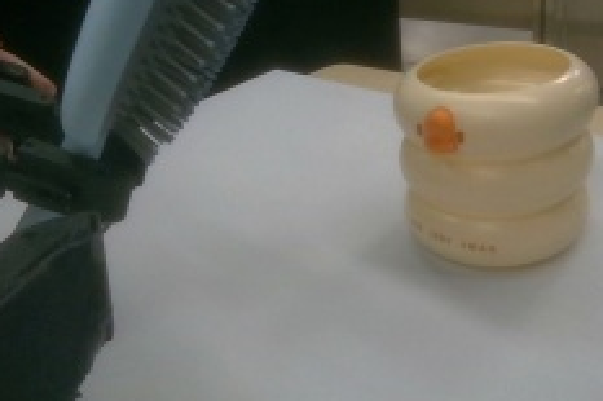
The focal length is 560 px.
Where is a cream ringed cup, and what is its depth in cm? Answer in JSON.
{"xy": [498, 153], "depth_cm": 26.8}
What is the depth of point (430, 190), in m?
0.300
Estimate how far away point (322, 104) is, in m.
0.560
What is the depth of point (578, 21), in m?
1.705
